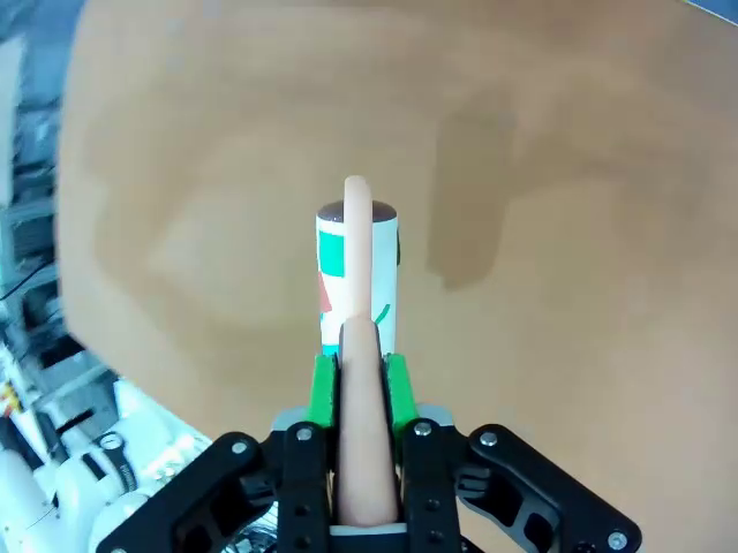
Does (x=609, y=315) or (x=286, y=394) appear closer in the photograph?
(x=609, y=315)

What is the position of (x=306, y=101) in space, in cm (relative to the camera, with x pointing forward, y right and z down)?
(33.8, -5.6, -15.9)

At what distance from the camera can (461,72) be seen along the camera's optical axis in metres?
0.280

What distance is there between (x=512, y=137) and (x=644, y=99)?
0.106m

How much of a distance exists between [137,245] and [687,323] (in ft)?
1.977

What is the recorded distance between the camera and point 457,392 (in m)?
0.360

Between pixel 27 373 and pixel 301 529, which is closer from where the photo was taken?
pixel 301 529

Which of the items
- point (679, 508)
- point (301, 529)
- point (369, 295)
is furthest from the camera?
point (679, 508)

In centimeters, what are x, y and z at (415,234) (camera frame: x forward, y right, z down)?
(33.3, 3.7, -4.0)

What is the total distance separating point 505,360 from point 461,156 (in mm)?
170

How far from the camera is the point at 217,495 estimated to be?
3.85 inches

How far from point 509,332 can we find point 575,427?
0.113m

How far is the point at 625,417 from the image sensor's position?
0.995ft

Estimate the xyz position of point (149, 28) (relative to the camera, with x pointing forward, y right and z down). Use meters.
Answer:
(0.390, -0.269, -0.313)

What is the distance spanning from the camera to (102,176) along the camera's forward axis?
19.21 inches

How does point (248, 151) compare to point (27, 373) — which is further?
point (27, 373)

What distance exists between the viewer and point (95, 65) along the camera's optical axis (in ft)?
1.470

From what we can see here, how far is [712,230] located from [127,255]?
642 mm

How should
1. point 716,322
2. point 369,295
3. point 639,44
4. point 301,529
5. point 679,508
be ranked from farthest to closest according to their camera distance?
point 679,508 > point 716,322 > point 639,44 > point 369,295 > point 301,529

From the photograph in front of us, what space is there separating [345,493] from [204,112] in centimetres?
40.3

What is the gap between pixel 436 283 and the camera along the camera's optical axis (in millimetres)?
339

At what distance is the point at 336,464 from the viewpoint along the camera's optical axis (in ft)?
0.376

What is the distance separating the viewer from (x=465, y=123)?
0.292 metres
